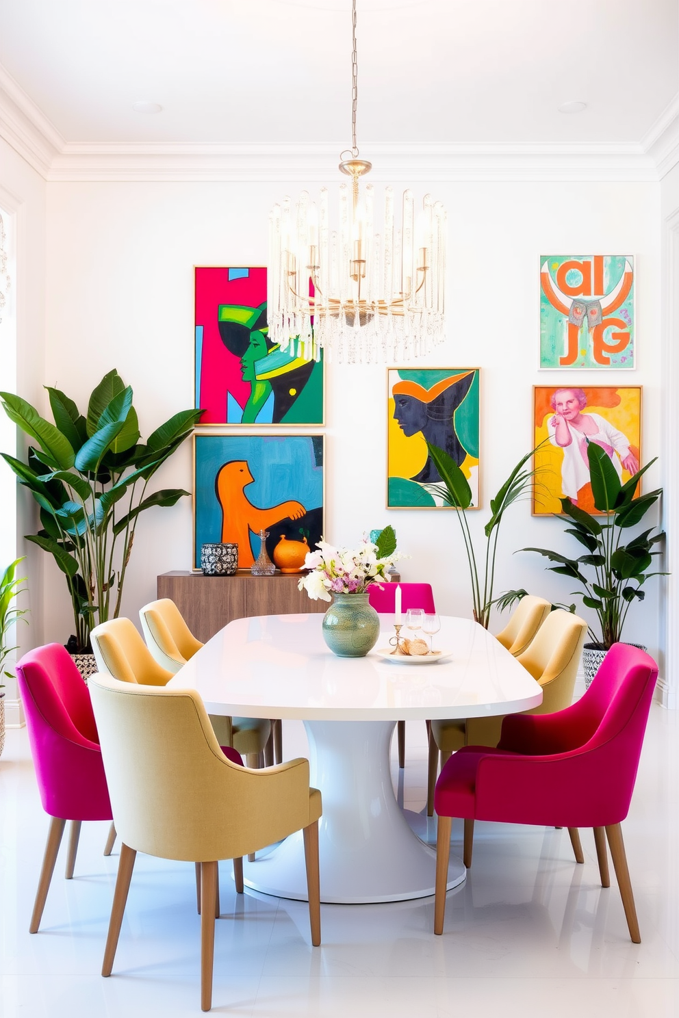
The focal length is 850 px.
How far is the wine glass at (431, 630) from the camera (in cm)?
278.7
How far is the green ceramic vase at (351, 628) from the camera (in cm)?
289.8
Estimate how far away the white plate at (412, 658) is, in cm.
280.5
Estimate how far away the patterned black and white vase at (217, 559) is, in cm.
512.9
